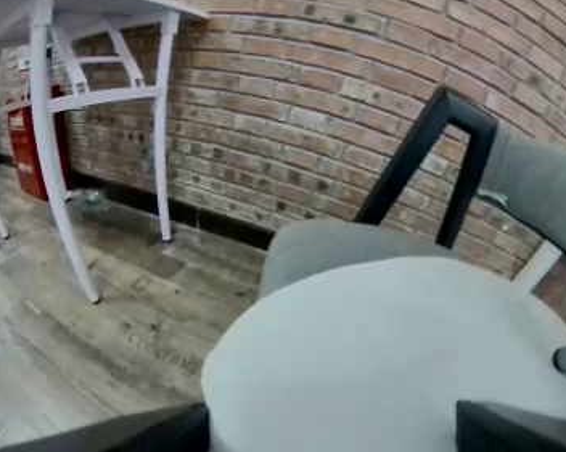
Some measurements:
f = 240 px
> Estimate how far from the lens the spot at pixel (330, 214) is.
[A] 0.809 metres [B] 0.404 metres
[A]
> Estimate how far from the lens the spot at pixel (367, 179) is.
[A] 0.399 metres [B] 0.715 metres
[B]
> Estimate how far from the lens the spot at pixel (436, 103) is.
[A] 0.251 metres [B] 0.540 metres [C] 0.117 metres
[A]
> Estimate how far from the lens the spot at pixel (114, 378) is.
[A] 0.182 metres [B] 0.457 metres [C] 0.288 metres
[B]
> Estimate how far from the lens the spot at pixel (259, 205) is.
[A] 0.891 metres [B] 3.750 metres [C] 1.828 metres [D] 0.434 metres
[A]
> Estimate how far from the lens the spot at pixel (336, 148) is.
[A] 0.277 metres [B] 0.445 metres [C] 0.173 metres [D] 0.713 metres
[D]
